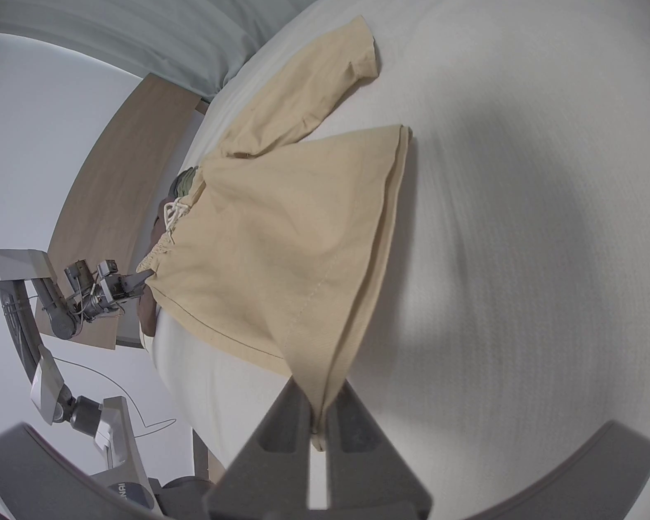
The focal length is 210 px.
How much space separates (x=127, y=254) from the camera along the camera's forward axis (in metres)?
0.727

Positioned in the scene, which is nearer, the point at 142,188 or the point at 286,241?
the point at 286,241

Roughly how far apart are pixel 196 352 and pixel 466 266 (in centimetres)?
32.8

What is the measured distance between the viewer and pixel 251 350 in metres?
0.148

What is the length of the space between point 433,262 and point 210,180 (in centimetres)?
26.9

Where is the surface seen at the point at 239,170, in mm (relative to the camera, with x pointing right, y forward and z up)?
(-85, 194, 89)

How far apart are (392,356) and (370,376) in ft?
0.056

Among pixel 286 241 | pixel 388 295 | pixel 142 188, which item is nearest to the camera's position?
pixel 388 295

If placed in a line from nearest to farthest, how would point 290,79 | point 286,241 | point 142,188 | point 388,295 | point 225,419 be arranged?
point 388,295
point 286,241
point 225,419
point 290,79
point 142,188

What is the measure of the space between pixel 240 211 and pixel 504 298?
22.4 centimetres

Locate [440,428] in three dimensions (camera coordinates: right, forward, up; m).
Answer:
(0.053, 0.075, -0.076)

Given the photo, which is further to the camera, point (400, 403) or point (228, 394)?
point (228, 394)

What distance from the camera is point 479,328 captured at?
79 mm

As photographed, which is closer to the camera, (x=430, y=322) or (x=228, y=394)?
(x=430, y=322)

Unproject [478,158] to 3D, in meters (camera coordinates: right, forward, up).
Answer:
(0.082, 0.093, 0.053)

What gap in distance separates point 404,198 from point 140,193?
117.6cm

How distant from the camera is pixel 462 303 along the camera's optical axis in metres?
0.086

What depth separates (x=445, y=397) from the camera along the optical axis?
79 mm

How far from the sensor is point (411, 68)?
13.4 cm

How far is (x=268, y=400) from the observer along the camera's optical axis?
0.487ft

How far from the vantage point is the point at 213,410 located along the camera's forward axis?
0.650ft

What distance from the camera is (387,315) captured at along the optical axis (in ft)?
0.356

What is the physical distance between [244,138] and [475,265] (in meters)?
0.262
